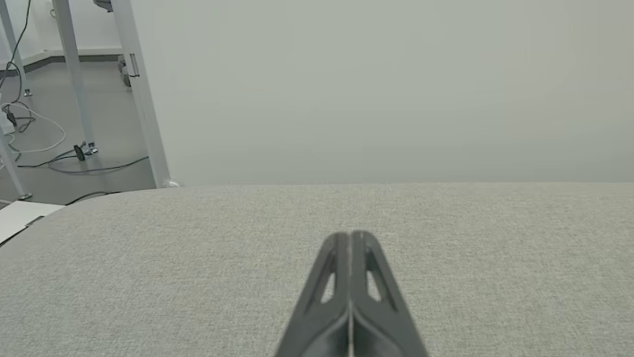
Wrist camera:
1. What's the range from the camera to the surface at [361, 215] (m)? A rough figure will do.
0.41 m
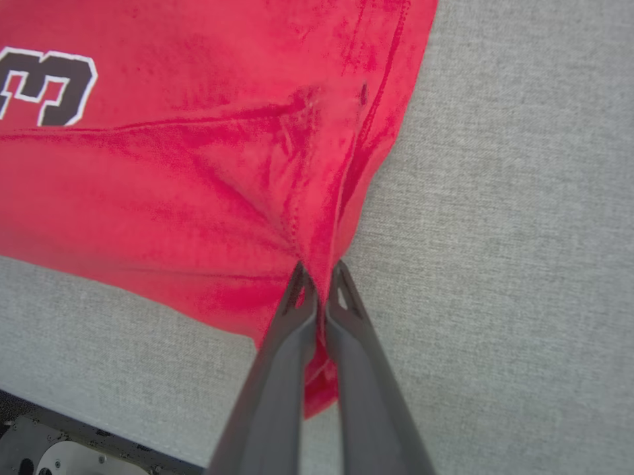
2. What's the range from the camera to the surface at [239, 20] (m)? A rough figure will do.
0.15 m
